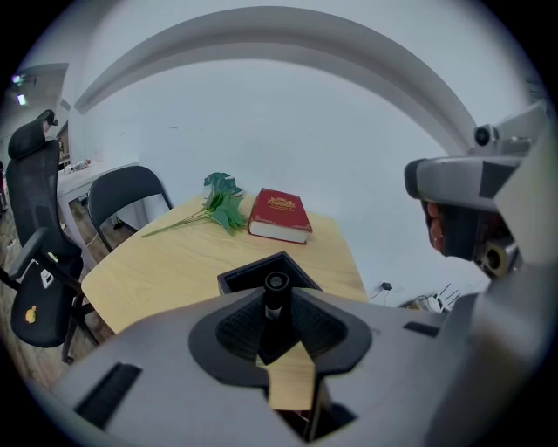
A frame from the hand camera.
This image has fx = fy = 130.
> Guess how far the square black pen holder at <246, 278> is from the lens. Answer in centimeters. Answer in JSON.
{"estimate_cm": 13.3}
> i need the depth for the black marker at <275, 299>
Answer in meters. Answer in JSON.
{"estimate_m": 0.102}
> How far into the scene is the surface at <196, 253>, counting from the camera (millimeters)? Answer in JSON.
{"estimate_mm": 265}
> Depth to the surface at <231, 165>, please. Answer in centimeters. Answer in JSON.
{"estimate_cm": 55.7}
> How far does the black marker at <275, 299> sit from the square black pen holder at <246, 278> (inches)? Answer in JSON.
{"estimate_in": 1.8}
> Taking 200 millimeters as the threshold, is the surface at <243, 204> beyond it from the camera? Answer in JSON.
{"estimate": true}
